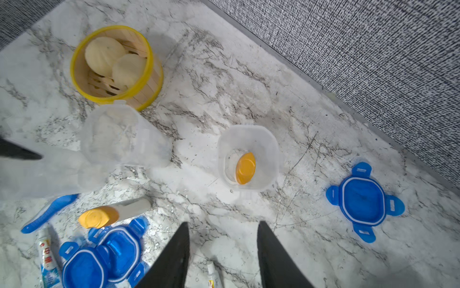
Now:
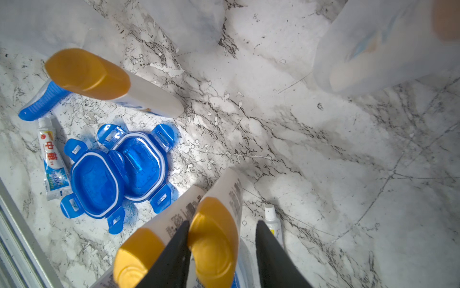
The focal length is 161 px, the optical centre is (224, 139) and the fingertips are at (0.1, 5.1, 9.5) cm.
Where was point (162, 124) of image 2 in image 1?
[136, 218]
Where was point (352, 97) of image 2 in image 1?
[247, 183]
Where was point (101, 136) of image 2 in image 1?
[90, 235]
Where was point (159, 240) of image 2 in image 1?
out of view
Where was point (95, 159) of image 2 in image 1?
[85, 254]
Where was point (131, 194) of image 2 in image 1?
[113, 277]
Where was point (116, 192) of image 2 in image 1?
[102, 278]
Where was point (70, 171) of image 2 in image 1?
[62, 269]
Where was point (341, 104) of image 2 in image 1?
[242, 188]
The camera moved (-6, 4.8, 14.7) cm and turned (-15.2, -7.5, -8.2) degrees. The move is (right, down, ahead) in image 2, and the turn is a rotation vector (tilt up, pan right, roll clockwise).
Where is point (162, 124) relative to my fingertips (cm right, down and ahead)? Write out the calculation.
In image 1: (136, 218)
Lens distortion: small, but non-square pixels can throw off triangulation
Depth by eye ~ 20.3 cm
Right of the camera = (x - centre x) * depth / focal length = (162 - 224) * 20.3 / 161 = -7.8 cm
Down from the camera = (y - centre y) * depth / focal length = (124 - 139) * 20.3 / 161 = -1.9 cm
From the fingertips = (right, down, depth) - fingertips = (-7.8, -1.9, 20.3) - (0.1, 5.1, 9.5) = (-7.9, -7.0, 10.8) cm
Between the fingers? no
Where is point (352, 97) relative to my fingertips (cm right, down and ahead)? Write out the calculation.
In image 1: (247, 183)
Lens distortion: small
Without the rotation = (247, 183) rotated by (15.2, 7.5, 8.2) degrees = (264, 144)
Disparity in x = 264 - 352 = -88 px
Pixels from centre = 264 - 224 = 40 px
Depth = (focal length * move right - pixels from centre * move ahead) / disparity = (161 * (-6) - 40 * 14.7) / (-88) = (-966 - 588) / (-88) = -1554 / (-88) = 17.7 cm
Right of the camera ~ 14.2 cm
Down from the camera ~ -4.3 cm
From the fingertips = (right, down, depth) - fingertips = (14.2, -4.3, 17.7) - (0.1, 5.1, 9.5) = (14.1, -9.4, 8.2) cm
Between the fingers? no
